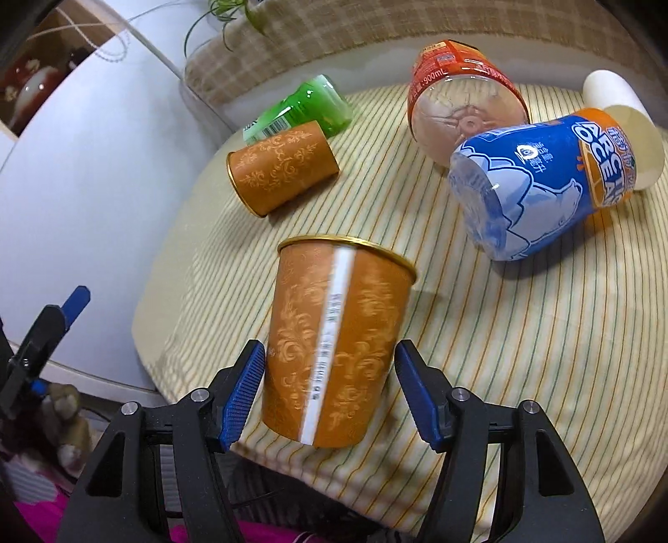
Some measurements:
Query: Which is nearer to us in this shot, point (163, 255) or point (206, 133)? Use a full sentence.
Result: Of point (163, 255) and point (206, 133), the camera is closer to point (163, 255).
Query: Which is nearer to us in this shot, point (244, 125) or point (447, 113)? Use a full sentence.
Result: Of point (244, 125) and point (447, 113), the camera is closer to point (447, 113).
Query: Which is nearer to us in this shot, point (390, 329) or point (302, 171)? Use a full sentence.
Result: Of point (390, 329) and point (302, 171), the camera is closer to point (390, 329).
Query: Checking: how far is point (525, 136) from point (163, 255)? Use a full sentence.
Result: Going straight from point (525, 136) to point (163, 255) covers 44.7 cm.
Query: Tell me the distance from the viewpoint to point (525, 136). Use a full sentence.
Result: Measured from the camera, point (525, 136) is 7.8 cm away.
Query: If you measured straight from point (447, 113) to point (206, 133) with a ruler, what would you get? Tell me briefly.
Result: Straight-line distance, point (447, 113) to point (206, 133): 52.3 cm.
Query: Between point (244, 125) and point (302, 171), what's the distance? Use a full sentence.
Result: The Euclidean distance from point (244, 125) to point (302, 171) measures 40.0 cm.
